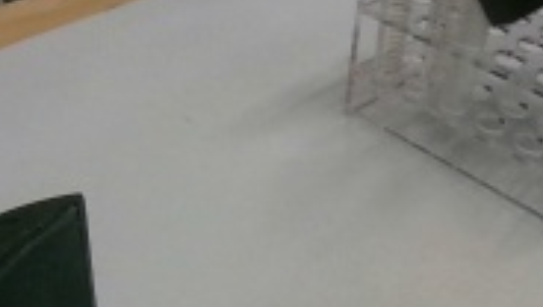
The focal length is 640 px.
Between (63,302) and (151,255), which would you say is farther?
(151,255)

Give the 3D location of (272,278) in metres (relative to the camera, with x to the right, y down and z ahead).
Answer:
(0.001, 0.056, 0.283)

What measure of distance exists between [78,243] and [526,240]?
10.59 inches

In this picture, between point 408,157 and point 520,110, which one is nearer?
point 520,110

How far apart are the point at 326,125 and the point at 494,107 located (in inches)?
4.06

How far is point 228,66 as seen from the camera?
17.11 inches

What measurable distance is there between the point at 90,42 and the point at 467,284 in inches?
11.92

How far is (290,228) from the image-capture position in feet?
1.015

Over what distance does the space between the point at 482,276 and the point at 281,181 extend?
0.114 m

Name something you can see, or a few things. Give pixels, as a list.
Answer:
- clear rack [541, 131]

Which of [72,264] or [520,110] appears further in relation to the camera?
[520,110]

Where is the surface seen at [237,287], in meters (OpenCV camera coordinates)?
(-0.014, 0.059, 0.278)

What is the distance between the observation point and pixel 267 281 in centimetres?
28.2

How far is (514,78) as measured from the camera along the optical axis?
0.302m

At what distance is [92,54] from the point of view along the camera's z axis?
441mm

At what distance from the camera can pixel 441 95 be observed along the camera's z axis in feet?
1.119

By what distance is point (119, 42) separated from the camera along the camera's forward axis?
1.494 feet

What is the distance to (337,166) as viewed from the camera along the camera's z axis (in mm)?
351
